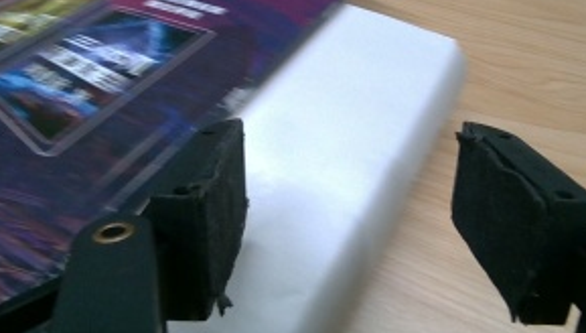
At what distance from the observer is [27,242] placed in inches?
4.02

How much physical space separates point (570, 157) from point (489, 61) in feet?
0.23

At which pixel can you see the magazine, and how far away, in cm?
(90,49), 14.8 cm

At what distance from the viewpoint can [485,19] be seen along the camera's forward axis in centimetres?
25.8

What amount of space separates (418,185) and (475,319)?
0.05 meters

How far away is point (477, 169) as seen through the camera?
0.09m

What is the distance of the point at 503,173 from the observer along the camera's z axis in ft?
0.26

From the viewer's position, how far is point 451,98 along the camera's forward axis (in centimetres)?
16.9

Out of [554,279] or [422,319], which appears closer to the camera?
[554,279]

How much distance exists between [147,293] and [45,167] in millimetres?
76

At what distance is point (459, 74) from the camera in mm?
171

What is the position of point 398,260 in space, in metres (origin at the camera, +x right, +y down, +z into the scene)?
(0.037, 0.033, 0.155)

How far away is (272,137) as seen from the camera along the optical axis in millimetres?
136

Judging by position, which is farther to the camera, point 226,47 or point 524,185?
point 226,47

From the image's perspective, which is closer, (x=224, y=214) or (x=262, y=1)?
(x=224, y=214)

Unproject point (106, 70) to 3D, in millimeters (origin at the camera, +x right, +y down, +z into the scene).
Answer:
(-59, -31, 141)

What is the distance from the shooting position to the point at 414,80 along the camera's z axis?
0.16 metres

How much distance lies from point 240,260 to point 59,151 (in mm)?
56

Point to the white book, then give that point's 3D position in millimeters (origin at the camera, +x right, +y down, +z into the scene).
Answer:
(341, 128), at (16, -12, 141)
